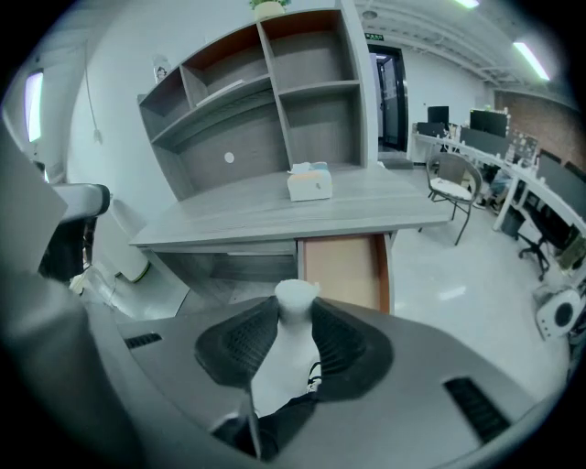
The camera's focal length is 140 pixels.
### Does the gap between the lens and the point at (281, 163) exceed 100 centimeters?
No.

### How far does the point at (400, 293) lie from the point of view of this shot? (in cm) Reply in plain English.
The estimated depth of the point at (400, 293) from the camera is 69.8 centimeters.

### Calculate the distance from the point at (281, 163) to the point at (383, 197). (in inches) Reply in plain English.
Measured in 3D, the distance from the point at (281, 163) to the point at (383, 197) is 17.6 inches.

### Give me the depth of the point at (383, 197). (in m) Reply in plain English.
The range from the camera to the point at (383, 197) is 0.246 meters.

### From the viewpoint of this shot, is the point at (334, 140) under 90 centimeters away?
Yes.

